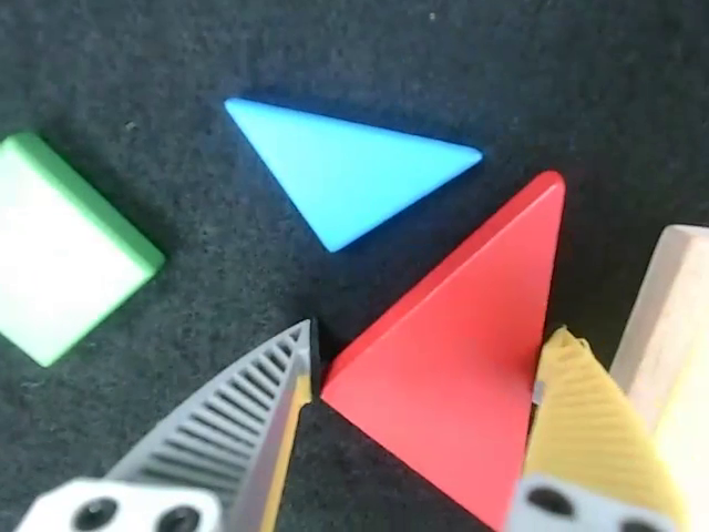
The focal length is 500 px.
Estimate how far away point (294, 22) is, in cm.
9.2
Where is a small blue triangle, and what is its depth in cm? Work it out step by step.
Pixel: (348, 174)
Endpoints: (329, 248), (355, 123)
Apparent size = √((355 − 329)² + (248 − 123)²) = 128 px
True size ≈ 2.4 cm
Depth = focal length × true size / apparent size = 500 × 2.4 / 128 = 9.4 cm
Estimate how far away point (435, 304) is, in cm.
10.3
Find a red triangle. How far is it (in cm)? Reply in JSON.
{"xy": [434, 381], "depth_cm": 10.8}
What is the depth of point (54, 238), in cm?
9.7
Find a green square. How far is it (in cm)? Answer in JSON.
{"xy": [74, 259], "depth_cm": 9.9}
